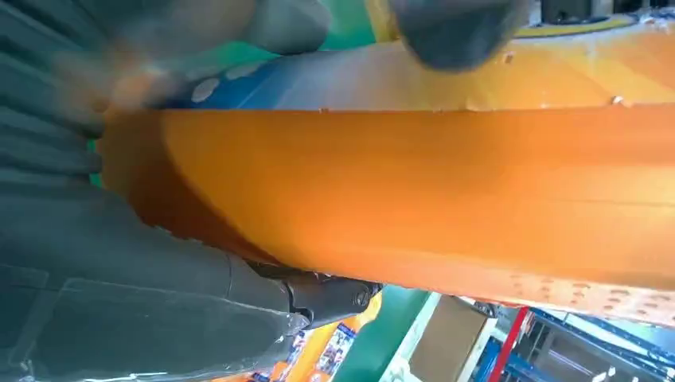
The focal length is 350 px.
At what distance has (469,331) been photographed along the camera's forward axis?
2.765ft

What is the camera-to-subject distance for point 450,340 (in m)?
0.856

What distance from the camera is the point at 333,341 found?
0.350 m
